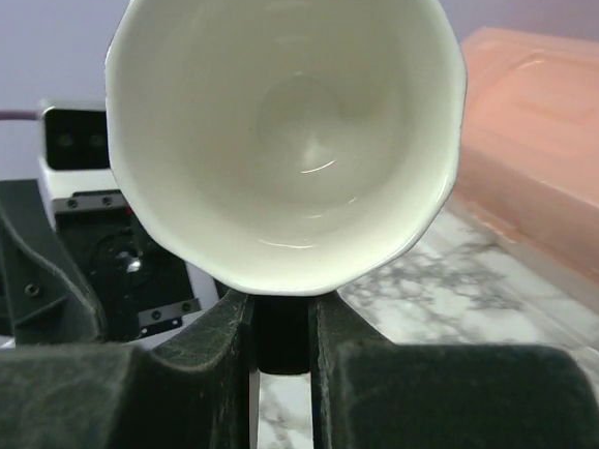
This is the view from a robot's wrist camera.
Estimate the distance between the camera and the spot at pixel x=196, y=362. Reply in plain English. Relative to the camera, the spot at pixel x=196, y=362 sits at a depth of 6.8cm.
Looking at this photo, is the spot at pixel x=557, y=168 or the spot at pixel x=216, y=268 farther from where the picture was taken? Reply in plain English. In this photo, of the spot at pixel x=557, y=168 and the spot at pixel x=216, y=268, the more distant one is the spot at pixel x=557, y=168.
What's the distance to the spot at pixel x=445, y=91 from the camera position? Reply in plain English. In camera coordinates, the spot at pixel x=445, y=91 has a depth of 9.7cm.
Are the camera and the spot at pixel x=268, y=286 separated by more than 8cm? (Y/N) Y
